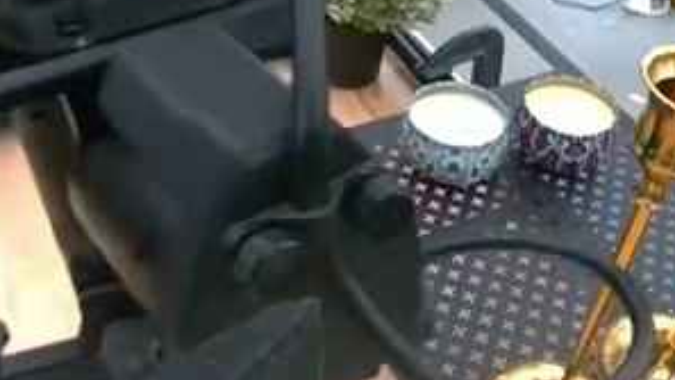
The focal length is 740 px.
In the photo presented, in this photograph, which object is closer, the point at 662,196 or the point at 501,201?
the point at 662,196

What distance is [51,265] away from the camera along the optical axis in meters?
0.57

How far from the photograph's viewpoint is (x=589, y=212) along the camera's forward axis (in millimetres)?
415

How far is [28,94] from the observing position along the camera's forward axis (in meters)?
0.17

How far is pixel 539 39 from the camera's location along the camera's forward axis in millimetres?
2266

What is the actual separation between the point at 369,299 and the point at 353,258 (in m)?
0.01

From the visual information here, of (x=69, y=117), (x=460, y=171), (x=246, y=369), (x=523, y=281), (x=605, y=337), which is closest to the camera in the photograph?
(x=246, y=369)

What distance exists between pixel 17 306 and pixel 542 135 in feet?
1.21

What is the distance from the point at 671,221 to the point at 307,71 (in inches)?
13.11

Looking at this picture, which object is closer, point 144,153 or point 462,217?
point 144,153

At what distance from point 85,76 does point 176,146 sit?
3.4 cm

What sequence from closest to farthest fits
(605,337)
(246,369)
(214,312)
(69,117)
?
(246,369) < (214,312) < (69,117) < (605,337)

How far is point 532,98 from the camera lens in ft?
1.43

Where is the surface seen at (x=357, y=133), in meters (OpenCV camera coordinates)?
(0.015, -0.035, 0.462)

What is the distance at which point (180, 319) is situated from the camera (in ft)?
0.50

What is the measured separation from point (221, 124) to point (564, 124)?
314 mm

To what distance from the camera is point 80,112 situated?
0.18m

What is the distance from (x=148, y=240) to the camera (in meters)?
0.16

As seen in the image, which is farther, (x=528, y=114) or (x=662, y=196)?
(x=528, y=114)

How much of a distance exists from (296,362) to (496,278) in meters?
0.30

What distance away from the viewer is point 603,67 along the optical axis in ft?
7.09

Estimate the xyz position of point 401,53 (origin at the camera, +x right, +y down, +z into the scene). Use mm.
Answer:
(67, -137, 745)

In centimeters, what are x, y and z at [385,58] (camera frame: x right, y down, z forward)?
(5.1, -13.3, 75.1)
